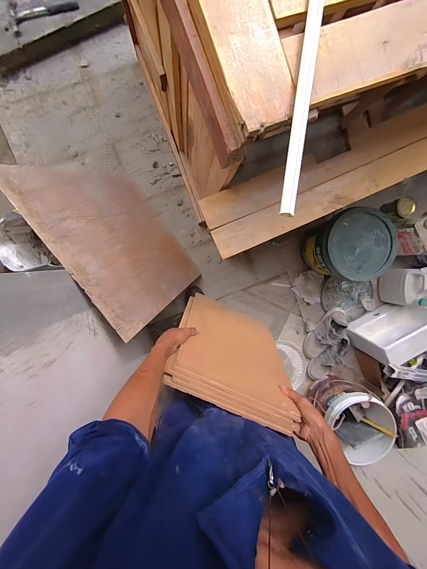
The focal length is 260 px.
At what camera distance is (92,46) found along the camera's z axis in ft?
3.903

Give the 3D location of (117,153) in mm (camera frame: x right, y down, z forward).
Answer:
(-464, -632, 1253)

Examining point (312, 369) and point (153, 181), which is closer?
point (153, 181)

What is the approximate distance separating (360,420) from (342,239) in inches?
32.95

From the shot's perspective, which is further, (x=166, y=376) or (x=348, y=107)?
(x=348, y=107)

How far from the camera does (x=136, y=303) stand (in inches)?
33.59

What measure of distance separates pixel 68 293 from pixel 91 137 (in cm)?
93.4

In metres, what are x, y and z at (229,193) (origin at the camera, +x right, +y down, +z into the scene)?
(0.043, -0.250, 0.712)

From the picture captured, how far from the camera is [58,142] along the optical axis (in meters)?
1.213

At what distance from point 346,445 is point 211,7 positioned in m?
1.538

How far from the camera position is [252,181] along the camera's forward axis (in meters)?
0.722

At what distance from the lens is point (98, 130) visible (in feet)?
4.033

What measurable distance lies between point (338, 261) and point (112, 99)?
126.6cm

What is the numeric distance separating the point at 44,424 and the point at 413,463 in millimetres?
1464

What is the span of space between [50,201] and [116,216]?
260 millimetres

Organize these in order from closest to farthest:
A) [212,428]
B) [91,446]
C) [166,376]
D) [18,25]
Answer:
[91,446] < [212,428] < [166,376] < [18,25]

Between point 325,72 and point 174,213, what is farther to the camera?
point 174,213

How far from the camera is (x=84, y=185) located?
93.4cm

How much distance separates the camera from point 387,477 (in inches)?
44.16

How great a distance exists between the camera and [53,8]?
1.057m

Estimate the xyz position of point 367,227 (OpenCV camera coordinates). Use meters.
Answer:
(0.633, -0.234, 1.065)

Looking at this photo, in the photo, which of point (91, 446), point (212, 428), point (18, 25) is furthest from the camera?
point (18, 25)

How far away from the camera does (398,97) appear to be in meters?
1.257
